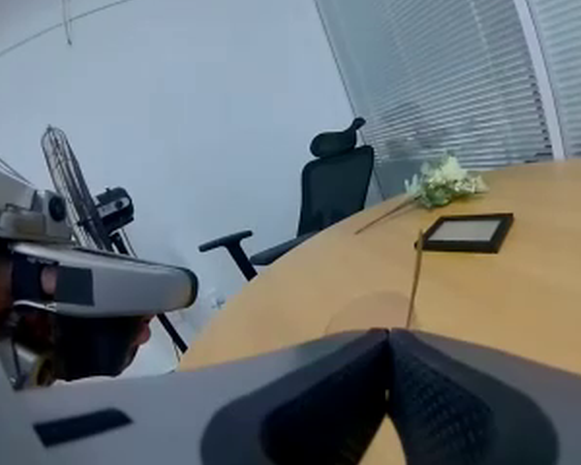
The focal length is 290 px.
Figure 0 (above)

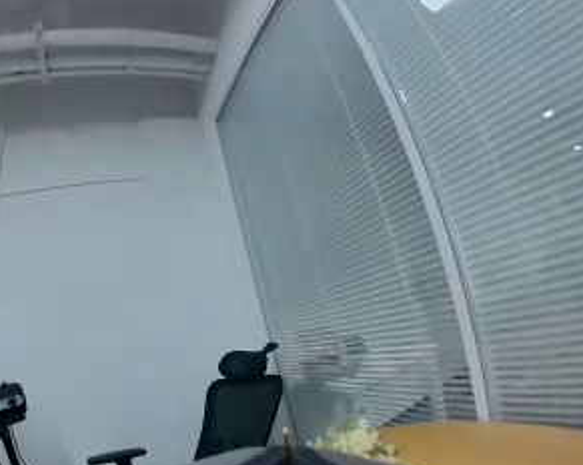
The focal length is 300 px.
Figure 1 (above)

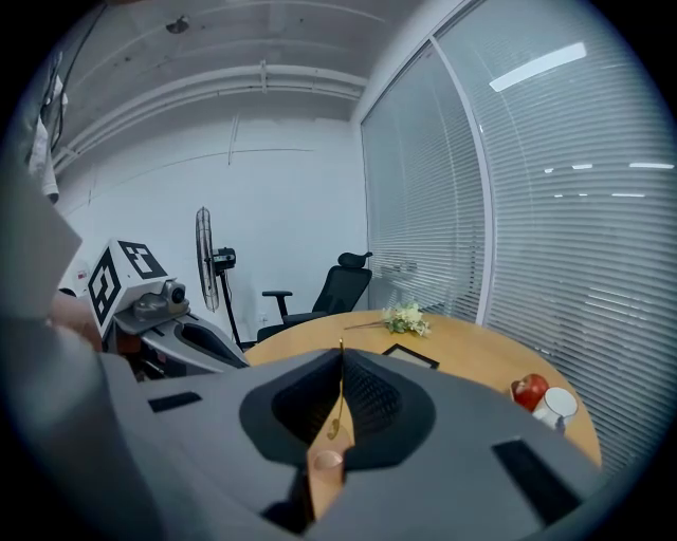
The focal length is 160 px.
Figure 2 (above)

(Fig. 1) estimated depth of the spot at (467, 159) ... 0.63 meters
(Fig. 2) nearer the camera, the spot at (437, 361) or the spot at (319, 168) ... the spot at (437, 361)
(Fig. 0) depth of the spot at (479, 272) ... 0.35 meters
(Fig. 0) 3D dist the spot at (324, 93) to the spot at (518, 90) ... 1.12 meters
